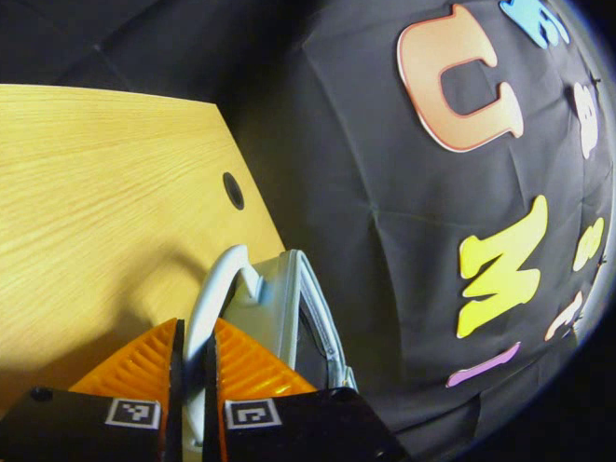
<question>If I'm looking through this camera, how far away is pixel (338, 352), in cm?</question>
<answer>The camera is separated from pixel (338, 352) by 34 cm.</answer>
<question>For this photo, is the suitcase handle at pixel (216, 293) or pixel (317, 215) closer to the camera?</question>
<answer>Weighing the suitcase handle at pixel (216, 293) against pixel (317, 215) for camera distance, the nearer is the suitcase handle at pixel (216, 293).</answer>
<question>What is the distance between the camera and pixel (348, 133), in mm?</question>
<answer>Pixel (348, 133) lies at roughly 468 mm from the camera.</answer>
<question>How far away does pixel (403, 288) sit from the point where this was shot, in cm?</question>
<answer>From the lens, pixel (403, 288) is about 59 cm away.</answer>
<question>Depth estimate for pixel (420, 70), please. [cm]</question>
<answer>The camera is separated from pixel (420, 70) by 44 cm.</answer>
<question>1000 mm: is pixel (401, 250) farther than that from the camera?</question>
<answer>nope</answer>
